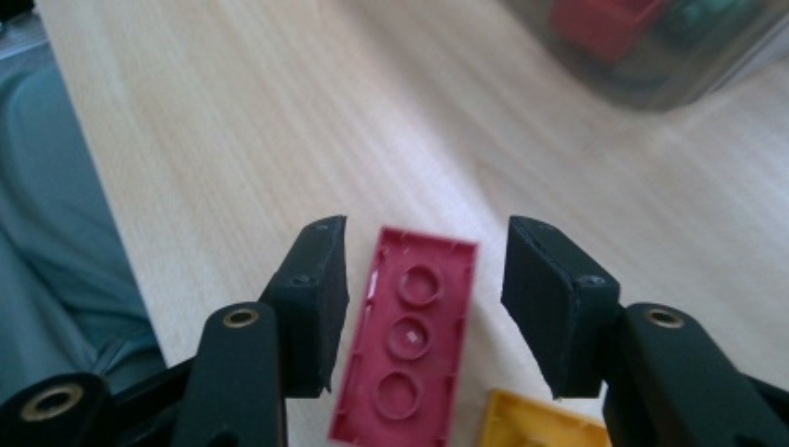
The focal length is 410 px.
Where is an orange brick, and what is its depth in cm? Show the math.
Position in the image: (542, 421)
Opposite edges: (484, 418), (594, 418)
Apparent size = 594 − 484 = 110 px
Real size ≈ 3.1 cm
Depth = focal length × real size / apparent size = 410 × 3.1 / 110 = 11.6 cm
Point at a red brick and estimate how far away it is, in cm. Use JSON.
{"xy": [406, 339], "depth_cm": 12.0}
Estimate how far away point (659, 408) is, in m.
0.053
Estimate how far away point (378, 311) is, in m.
0.124
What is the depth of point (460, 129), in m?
0.159
